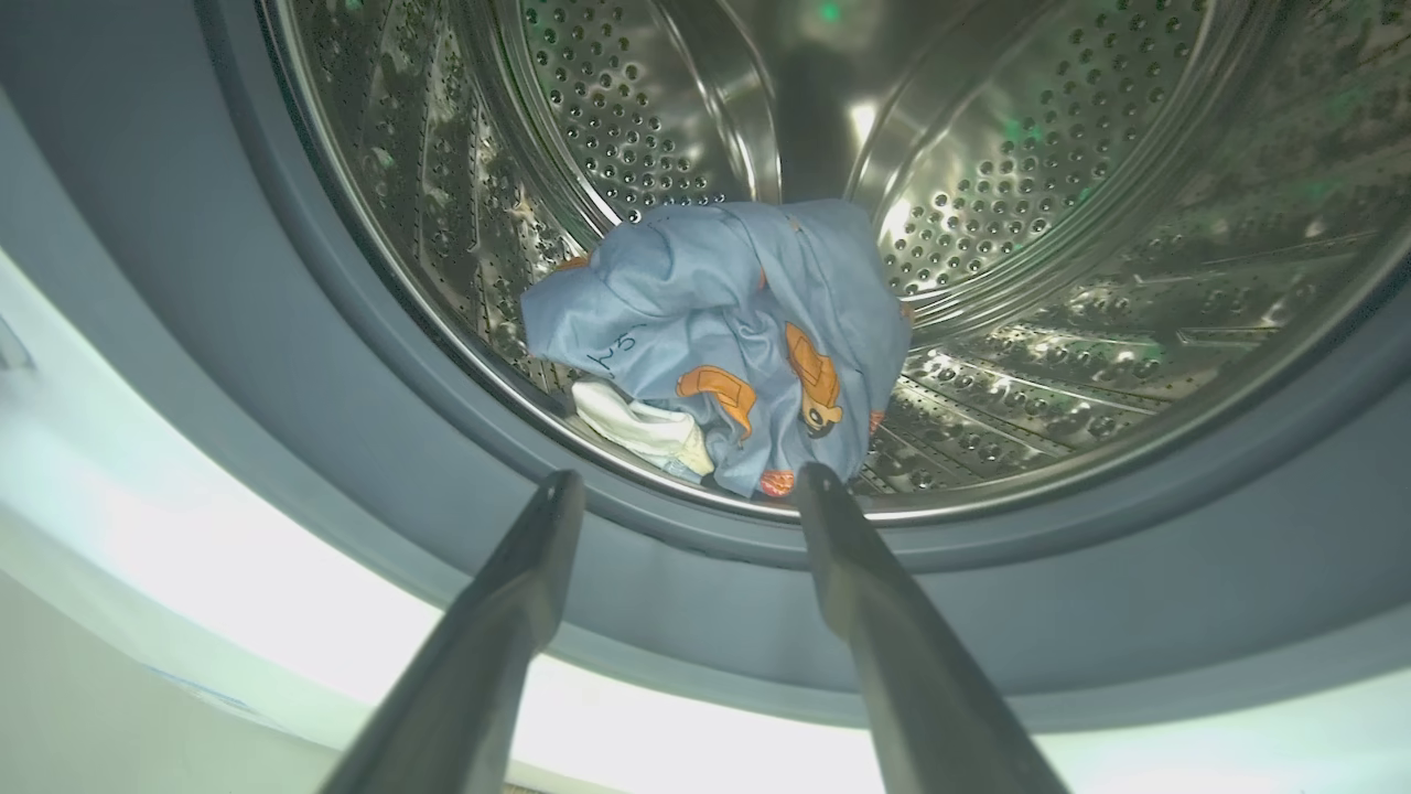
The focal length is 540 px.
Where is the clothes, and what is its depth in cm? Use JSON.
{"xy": [717, 332], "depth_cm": 20.1}
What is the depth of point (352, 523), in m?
0.133
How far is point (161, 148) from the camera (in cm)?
9.7
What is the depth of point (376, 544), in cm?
13.7
